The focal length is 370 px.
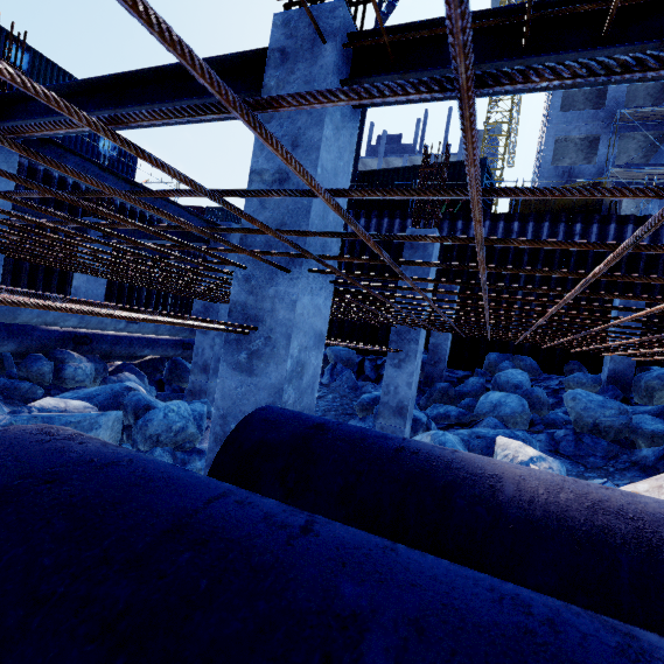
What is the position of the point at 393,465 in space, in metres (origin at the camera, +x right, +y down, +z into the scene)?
(0.21, 0.45, 1.25)

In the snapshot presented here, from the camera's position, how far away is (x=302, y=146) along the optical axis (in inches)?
113

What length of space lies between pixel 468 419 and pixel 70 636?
10.1 meters

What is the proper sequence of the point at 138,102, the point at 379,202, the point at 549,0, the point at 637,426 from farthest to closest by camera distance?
the point at 379,202 → the point at 637,426 → the point at 138,102 → the point at 549,0

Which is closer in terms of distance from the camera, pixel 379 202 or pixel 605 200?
pixel 605 200

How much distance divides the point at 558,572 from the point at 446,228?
15013 millimetres

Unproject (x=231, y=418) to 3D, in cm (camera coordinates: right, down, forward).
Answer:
(-78, 68, 293)

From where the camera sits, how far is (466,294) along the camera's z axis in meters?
2.77

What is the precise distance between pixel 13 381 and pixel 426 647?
9.96m

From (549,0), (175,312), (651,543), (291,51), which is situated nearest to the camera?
(651,543)

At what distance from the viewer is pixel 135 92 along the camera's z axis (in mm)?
4050

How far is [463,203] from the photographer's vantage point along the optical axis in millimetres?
15527

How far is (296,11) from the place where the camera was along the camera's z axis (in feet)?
9.79

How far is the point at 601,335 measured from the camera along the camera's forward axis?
154 inches

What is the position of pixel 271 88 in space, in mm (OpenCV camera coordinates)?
(-470, -1905, 3024)

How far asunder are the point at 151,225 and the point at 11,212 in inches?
35.2

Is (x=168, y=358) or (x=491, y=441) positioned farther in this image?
(x=168, y=358)

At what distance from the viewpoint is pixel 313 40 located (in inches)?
114

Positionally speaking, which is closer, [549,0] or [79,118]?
[79,118]

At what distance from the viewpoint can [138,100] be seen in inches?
159

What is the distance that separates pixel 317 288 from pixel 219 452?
1.86m

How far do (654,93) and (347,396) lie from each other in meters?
35.1

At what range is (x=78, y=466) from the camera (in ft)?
2.58
